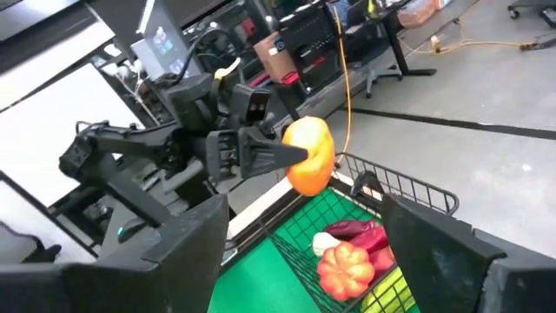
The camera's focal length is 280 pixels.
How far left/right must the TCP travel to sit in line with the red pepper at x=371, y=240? right: 0.135 meters
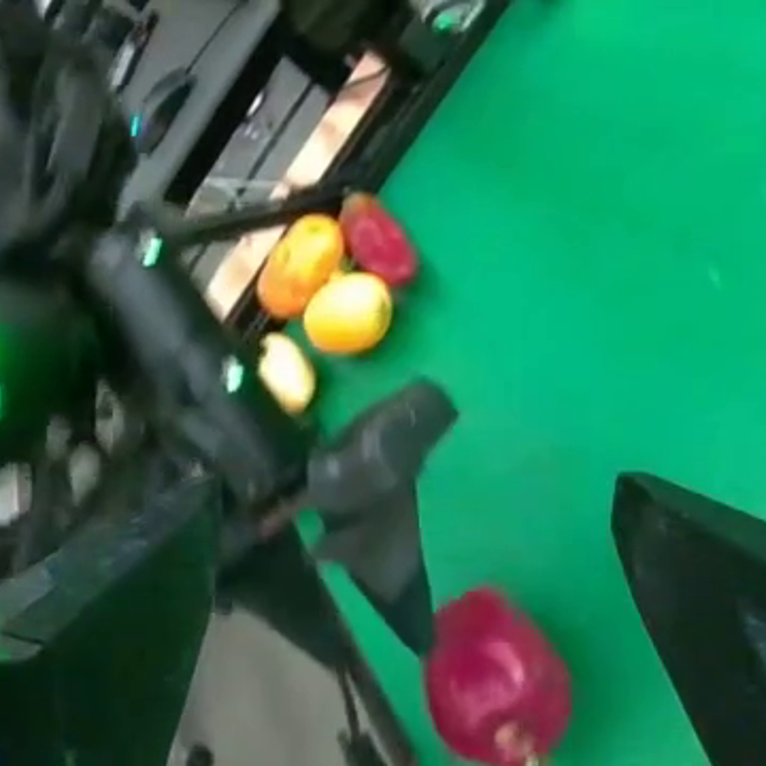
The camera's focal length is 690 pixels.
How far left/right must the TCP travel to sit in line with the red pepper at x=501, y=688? right: 0.051 meters
